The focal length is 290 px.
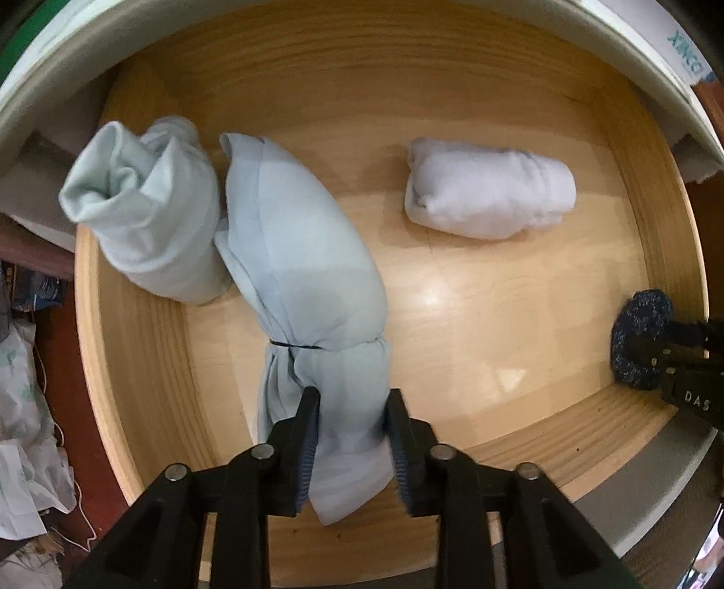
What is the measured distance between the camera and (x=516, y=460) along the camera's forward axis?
132mm

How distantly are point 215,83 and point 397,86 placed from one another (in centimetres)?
12.6

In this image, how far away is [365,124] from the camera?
15.2 centimetres

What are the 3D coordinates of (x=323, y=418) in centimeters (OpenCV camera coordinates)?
(-1.5, 4.7, 10.4)

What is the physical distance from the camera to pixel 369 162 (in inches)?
5.91

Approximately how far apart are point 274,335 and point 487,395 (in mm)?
118

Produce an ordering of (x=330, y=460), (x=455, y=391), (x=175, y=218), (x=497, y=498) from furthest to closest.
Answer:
(x=455, y=391) → (x=330, y=460) → (x=175, y=218) → (x=497, y=498)

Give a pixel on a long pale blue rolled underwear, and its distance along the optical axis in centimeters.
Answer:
(308, 256), 11.0 centimeters

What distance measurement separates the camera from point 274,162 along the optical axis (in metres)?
0.11

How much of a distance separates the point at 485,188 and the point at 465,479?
105 millimetres

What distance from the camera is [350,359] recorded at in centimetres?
10.9

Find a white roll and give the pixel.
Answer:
(488,194)

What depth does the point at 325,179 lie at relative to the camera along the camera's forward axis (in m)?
0.15

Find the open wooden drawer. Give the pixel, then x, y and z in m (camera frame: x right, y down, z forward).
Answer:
(450, 109), at (0.059, -0.123, 0.158)

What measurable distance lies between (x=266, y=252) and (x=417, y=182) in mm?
70

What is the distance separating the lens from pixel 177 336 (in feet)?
0.45

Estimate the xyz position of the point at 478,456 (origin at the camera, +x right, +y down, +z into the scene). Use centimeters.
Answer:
(6.8, 9.1, 14.0)

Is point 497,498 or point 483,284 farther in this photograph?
point 483,284

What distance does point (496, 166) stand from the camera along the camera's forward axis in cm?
10.8

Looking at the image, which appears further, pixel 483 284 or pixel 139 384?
pixel 483 284
